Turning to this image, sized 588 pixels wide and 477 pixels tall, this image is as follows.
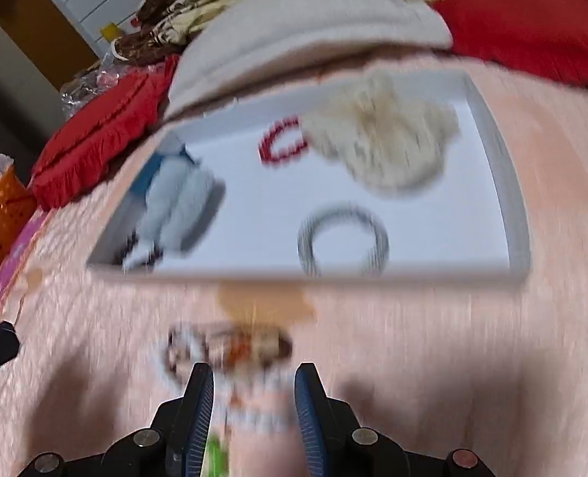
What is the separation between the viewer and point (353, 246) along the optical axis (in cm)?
21.4

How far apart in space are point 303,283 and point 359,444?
0.136m

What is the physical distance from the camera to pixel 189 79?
1.393 feet

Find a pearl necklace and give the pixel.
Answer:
[260, 420]

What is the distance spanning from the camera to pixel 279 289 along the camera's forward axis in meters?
0.211

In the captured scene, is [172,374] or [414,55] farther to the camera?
[414,55]

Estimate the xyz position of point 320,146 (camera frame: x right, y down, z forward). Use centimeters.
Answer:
(2.3, -7.5, 26.8)

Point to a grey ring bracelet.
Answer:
[342,240]

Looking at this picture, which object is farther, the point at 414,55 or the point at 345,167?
the point at 414,55

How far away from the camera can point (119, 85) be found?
50.4cm

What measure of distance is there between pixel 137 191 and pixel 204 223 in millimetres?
100

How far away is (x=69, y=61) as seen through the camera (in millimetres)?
1084

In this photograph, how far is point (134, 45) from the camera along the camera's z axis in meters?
0.847

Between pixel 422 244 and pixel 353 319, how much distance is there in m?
0.065

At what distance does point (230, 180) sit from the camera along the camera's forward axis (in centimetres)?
31.2

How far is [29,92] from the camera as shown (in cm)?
120.0

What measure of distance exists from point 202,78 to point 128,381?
393mm

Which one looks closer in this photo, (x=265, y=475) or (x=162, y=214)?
(x=265, y=475)

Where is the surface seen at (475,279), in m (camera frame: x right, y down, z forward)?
(0.100, 0.019, 0.164)
